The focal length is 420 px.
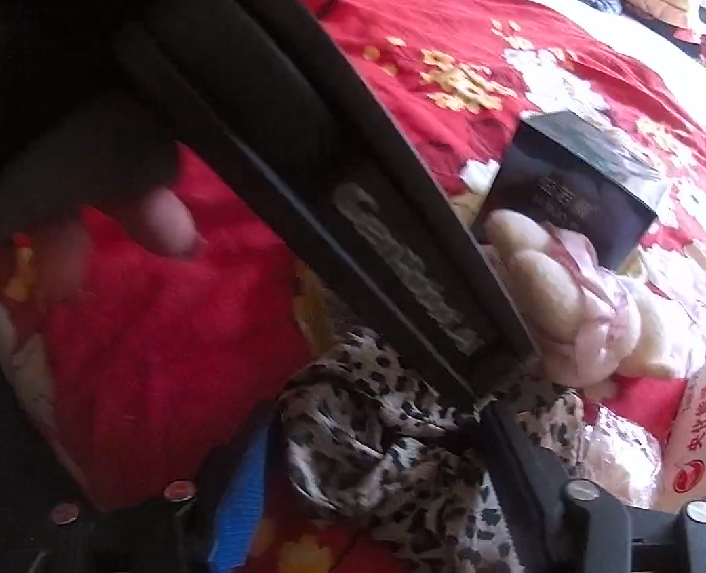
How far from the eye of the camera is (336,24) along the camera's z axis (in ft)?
1.027

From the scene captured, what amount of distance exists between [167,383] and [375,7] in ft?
1.228

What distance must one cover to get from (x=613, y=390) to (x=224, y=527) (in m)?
0.168

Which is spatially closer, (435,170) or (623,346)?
(623,346)

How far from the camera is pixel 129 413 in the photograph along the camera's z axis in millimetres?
125

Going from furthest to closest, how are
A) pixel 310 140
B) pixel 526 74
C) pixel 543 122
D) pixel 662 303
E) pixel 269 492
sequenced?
1. pixel 526 74
2. pixel 662 303
3. pixel 543 122
4. pixel 269 492
5. pixel 310 140

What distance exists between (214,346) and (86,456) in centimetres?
6.6

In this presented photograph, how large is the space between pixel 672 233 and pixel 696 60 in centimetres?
182.6

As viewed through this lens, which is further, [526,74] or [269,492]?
[526,74]

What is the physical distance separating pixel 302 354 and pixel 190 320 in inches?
1.70

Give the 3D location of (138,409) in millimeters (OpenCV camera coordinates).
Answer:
(-74, 41, 126)

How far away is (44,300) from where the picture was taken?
0.467 feet

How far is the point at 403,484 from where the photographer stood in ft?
0.327

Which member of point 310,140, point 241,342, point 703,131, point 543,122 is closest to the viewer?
point 310,140

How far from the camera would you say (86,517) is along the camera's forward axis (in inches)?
2.45

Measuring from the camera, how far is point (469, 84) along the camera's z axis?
30.0 cm

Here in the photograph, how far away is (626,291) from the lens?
138 mm

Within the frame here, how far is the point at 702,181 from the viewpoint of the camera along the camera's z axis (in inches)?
13.16

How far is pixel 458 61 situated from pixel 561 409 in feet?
1.053

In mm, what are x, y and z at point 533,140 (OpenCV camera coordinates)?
(77, -64, 161)

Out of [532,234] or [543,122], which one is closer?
[532,234]

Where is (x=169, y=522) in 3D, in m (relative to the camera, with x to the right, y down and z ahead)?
(-0.035, 0.043, 0.064)

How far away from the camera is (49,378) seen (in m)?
0.131
